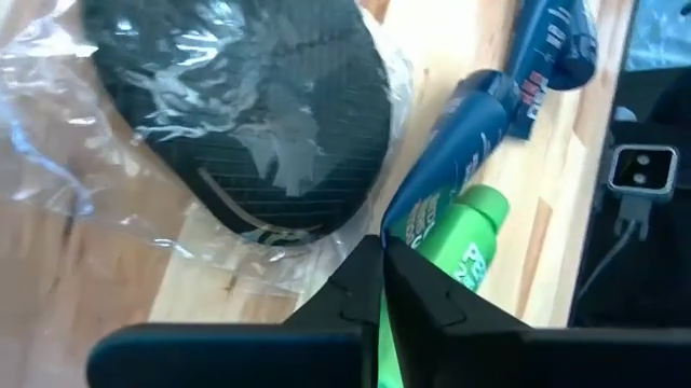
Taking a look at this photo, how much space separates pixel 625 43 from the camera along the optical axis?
0.36 meters

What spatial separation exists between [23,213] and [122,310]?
0.096ft

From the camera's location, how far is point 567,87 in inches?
8.55

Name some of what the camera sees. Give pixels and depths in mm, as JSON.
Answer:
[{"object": "round black disc", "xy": [249, 120], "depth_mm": 88}, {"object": "green bottle", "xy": [463, 231], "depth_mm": 140}]

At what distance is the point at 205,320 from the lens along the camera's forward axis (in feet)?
0.31

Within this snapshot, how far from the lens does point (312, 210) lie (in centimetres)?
10.4

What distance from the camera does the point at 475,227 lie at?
0.14 m

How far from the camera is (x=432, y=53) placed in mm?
150

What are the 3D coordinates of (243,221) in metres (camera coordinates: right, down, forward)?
(-0.026, 0.006, 0.089)

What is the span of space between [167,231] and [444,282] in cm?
6.7

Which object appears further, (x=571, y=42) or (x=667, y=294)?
(x=667, y=294)

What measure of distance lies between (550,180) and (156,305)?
0.27 metres

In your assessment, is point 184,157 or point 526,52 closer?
point 184,157

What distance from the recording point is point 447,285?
7.2cm

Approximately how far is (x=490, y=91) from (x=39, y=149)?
0.14 meters

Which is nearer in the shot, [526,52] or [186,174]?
[186,174]

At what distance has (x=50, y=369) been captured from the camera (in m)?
0.07

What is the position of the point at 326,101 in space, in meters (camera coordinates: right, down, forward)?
(-0.006, -0.029, 0.105)
